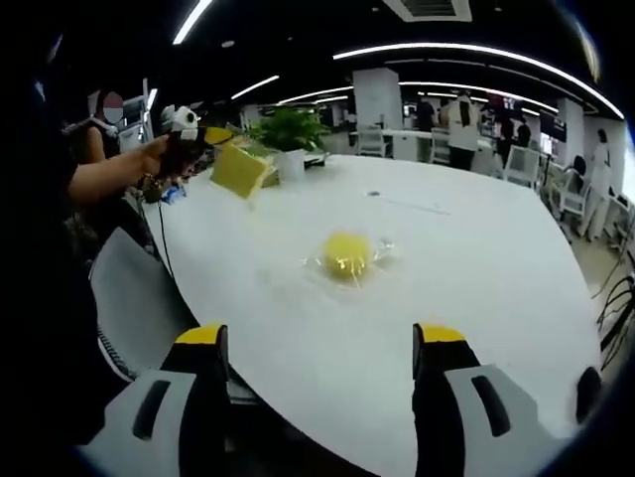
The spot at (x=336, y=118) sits 4.98 m from the camera.
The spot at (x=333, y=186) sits 0.76 m from the camera.
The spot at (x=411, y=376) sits 0.18 m from the camera.
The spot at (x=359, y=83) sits 4.31 m from the camera.
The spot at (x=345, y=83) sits 4.52 m from the camera.
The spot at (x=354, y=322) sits 0.26 m from the camera.
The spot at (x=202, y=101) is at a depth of 4.15 m.
